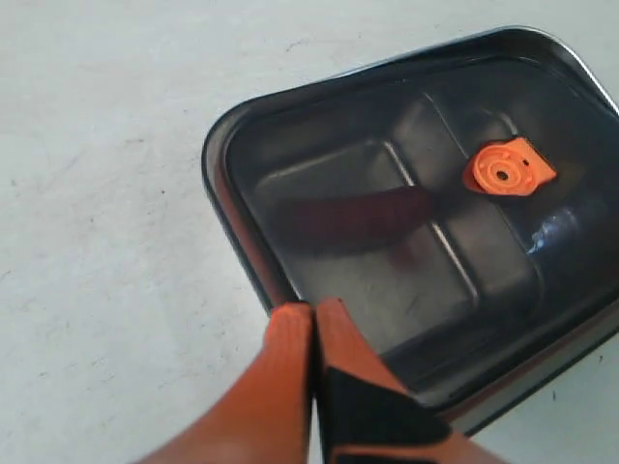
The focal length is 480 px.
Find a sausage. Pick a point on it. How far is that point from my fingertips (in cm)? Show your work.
Where the fingertips would meet: pixel (315, 337), depth ≈ 12.0 cm
Sausage: pixel (347, 218), depth ≈ 25.0 cm
Forward = object depth − fingertip depth = 25.0 − 12.0 = 13.0 cm
Right of the fingertips ≈ 1.9 cm
Down from the fingertips ≈ -2.7 cm
Straight-line distance = √(forward² + right² + down²) = √(13.0² + 1.9² + (-2.7)²) = 13.4 cm
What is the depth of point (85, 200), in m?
0.251
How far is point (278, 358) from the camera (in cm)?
8.7
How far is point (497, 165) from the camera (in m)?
0.223
